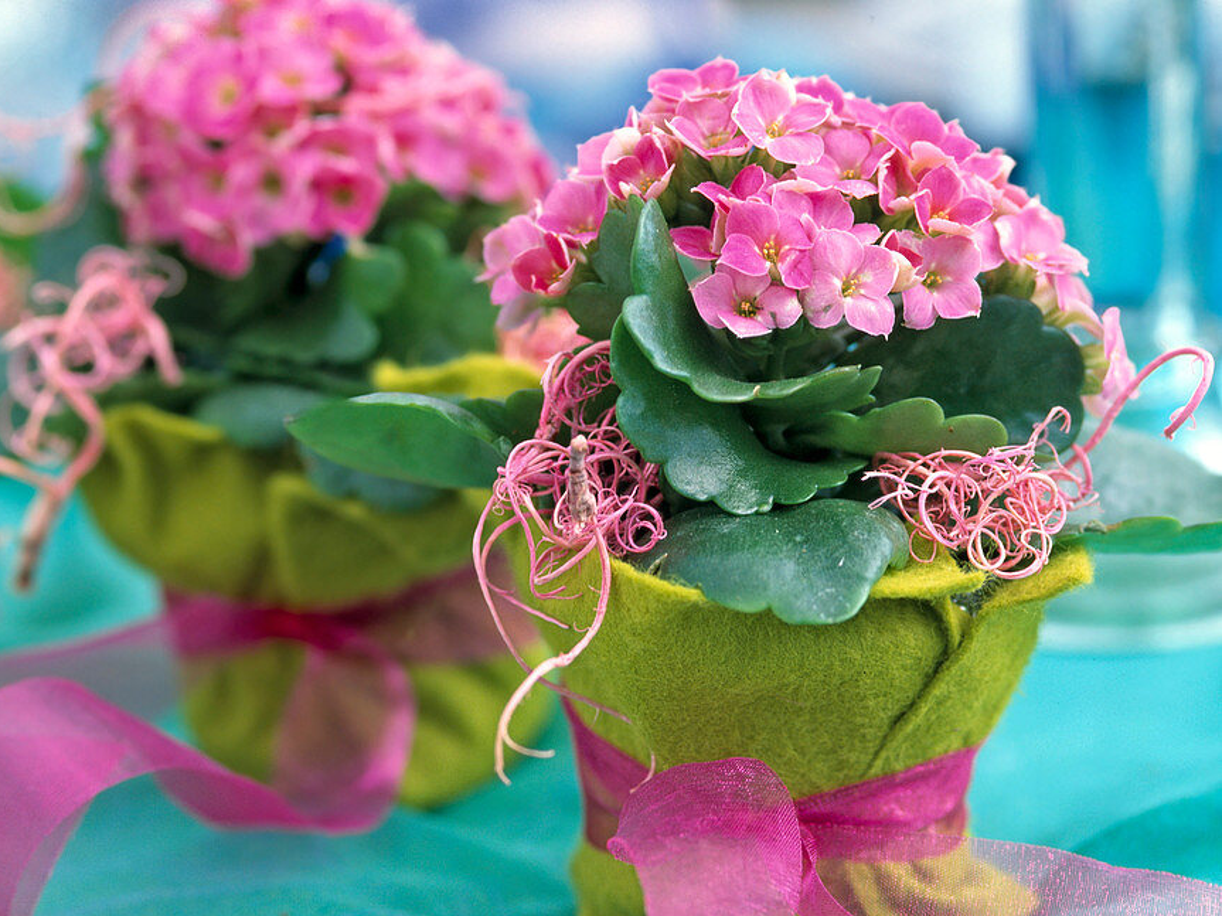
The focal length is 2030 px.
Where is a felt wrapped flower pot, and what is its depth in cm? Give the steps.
Position in the image: (803, 705)
Opposite edges: (588, 789), (1088, 578)
Size in pixels = √((1088 − 588)² + (789 − 578)²) = 543 px
True size ≈ 10.6 cm
Depth = focal length × true size ÷ size in pixels = 2030 × 10.6 ÷ 543 = 39.6 cm
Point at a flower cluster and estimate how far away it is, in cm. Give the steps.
Position in the image: (803, 210)
Opposite edges: (500, 228), (1083, 261)
Size in pixels = √((1083 − 500)² + (261 − 228)²) = 584 px
True size ≈ 11.4 cm
Depth = focal length × true size ÷ size in pixels = 2030 × 11.4 ÷ 584 = 39.6 cm
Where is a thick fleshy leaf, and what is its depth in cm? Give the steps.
Position in the image: (783, 557)
Opposite edges: (630, 559), (908, 557)
Size in pixels = √((908 − 630)² + (559 − 557)²) = 278 px
True size ≈ 5.1 cm
Depth = focal length × true size ÷ size in pixels = 2030 × 5.1 ÷ 278 = 37.2 cm
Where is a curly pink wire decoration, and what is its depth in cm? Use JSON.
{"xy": [43, 391], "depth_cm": 54.1}
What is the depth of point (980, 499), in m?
0.391
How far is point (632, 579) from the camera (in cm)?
38.5
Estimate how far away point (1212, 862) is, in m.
0.448
